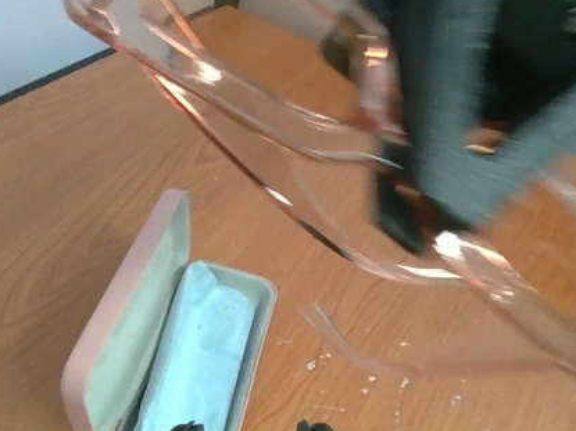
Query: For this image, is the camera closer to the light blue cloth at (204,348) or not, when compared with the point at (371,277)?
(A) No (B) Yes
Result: (B)
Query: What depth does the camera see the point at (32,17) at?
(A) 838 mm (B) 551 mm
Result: (B)
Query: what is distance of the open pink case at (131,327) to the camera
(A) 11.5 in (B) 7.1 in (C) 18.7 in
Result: (A)
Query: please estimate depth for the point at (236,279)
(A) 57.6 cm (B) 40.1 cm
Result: (B)
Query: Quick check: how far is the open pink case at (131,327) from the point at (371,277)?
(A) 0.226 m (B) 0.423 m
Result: (A)
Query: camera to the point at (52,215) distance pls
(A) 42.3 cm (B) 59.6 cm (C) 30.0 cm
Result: (A)
